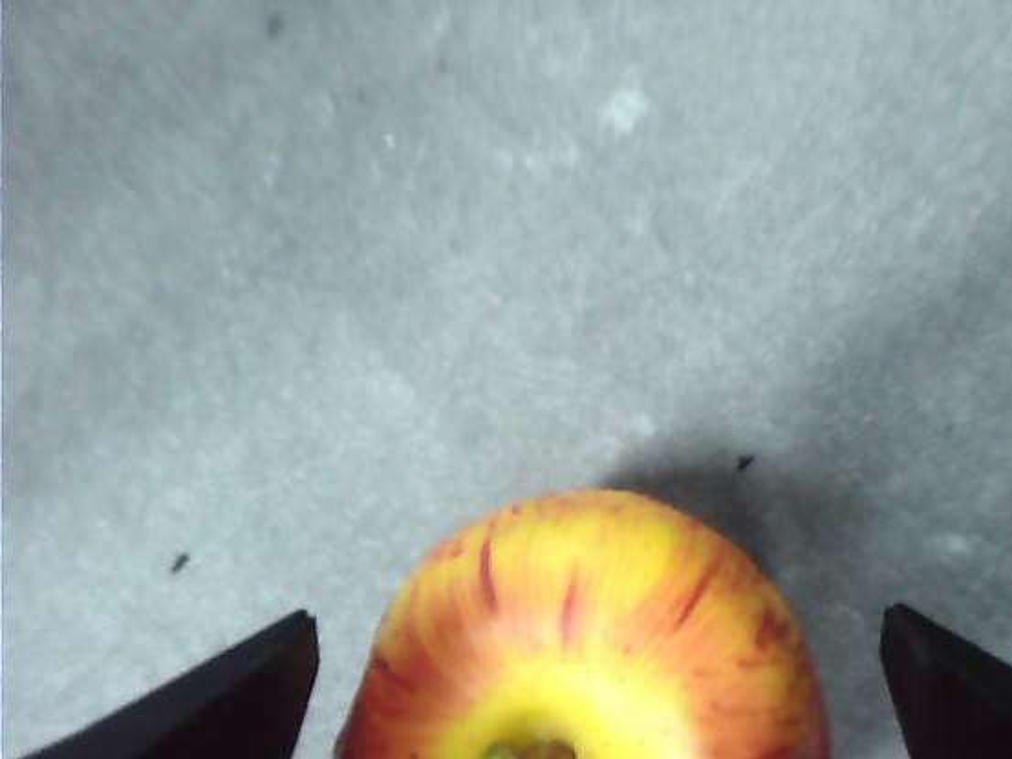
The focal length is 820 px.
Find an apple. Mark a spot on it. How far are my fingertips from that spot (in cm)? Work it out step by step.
Where the fingertips would meet: at (606, 634), depth ≈ 12.3 cm
Apple: at (588, 699), depth ≈ 10.1 cm
Ahead = object depth - fingertip depth = 10.1 - 12.3 = -2.2 cm
Right of the fingertips ≈ -0.2 cm
Down from the fingertips ≈ 0.2 cm
Distance = √(ahead² + right² + down²) = √((-2.2)² + (-0.2)² + 0.2²) = 2.2 cm
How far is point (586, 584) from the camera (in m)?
0.104
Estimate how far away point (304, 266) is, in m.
0.182
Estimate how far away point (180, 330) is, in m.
0.184
